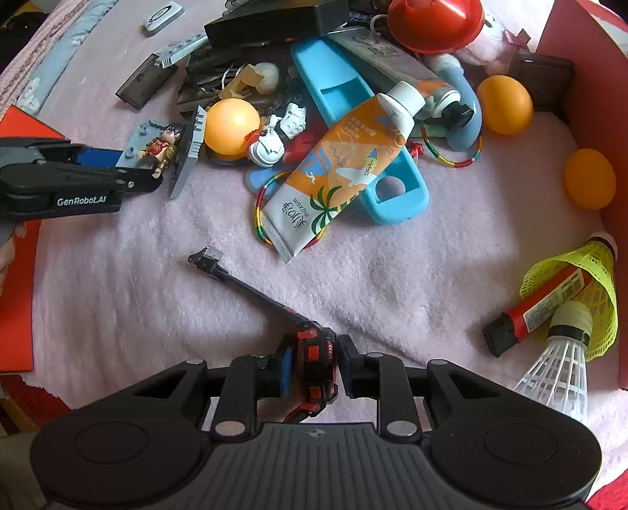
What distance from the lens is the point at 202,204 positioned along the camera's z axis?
183 millimetres

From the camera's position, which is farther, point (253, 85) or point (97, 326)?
point (97, 326)

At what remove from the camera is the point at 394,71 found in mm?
133

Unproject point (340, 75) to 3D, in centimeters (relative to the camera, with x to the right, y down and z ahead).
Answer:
(1.4, -12.0, 14.6)

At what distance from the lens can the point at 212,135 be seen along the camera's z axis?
162 millimetres

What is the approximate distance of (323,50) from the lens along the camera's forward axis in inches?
5.81

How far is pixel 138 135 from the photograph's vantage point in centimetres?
19.4

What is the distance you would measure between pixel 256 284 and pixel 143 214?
0.12m

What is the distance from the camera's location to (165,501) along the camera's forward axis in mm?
33

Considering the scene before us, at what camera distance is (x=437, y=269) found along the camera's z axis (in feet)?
0.49

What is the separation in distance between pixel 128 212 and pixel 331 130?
17.3cm

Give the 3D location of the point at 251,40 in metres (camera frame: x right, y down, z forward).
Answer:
(-0.045, -0.158, 0.148)

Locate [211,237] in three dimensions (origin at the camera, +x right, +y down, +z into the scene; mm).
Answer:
(-67, -23, 178)

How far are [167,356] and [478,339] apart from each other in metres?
0.19

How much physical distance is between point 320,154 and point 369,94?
1.91 inches

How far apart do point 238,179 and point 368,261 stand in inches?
3.92

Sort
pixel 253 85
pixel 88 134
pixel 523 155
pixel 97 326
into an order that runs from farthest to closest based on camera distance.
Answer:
pixel 88 134
pixel 97 326
pixel 253 85
pixel 523 155

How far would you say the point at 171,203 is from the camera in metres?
0.19

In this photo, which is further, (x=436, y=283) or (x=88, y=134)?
(x=88, y=134)

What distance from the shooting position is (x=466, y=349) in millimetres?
139

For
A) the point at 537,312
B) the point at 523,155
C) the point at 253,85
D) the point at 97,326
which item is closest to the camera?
the point at 537,312

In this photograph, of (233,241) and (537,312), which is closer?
(537,312)

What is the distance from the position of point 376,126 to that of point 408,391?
120 mm
